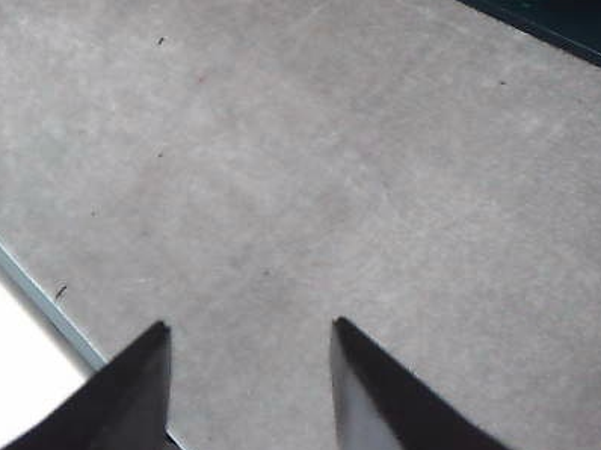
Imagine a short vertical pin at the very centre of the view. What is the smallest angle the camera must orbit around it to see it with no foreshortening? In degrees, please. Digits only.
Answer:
65
